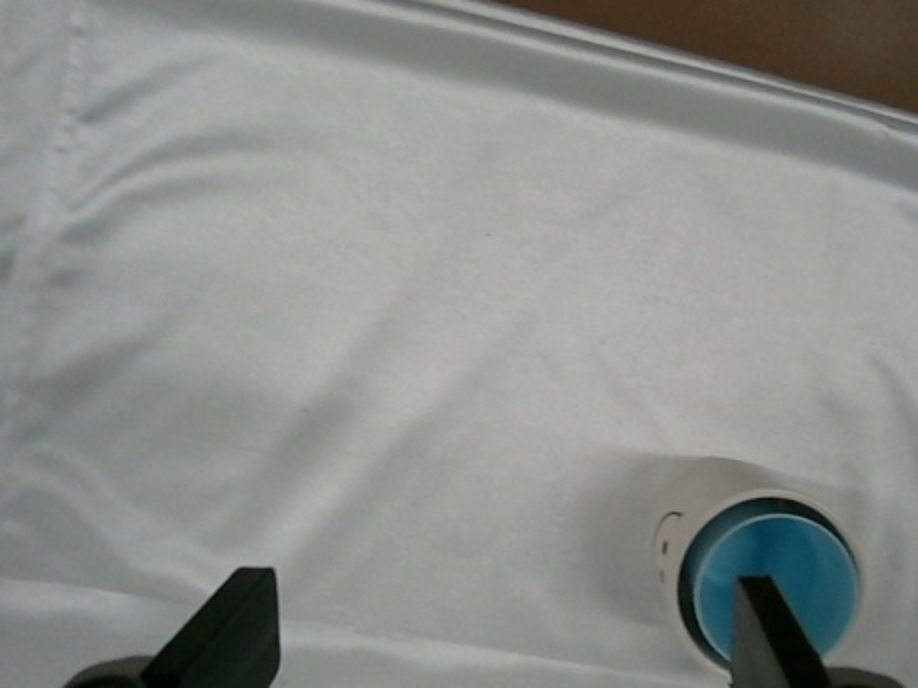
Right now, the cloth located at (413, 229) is 29.8 centimeters from the gripper tips.
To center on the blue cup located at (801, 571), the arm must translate right.
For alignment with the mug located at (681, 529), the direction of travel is right.
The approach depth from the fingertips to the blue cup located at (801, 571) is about 17.3 centimeters.
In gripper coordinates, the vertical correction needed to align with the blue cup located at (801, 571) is 6.6 centimeters down.
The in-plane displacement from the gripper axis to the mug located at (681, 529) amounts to 7.0 centimeters right and 5.8 centimeters down.
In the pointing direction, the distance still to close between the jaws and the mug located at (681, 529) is 20.4 centimeters.
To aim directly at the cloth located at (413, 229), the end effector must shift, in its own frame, up.
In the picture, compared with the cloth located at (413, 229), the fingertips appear lower.
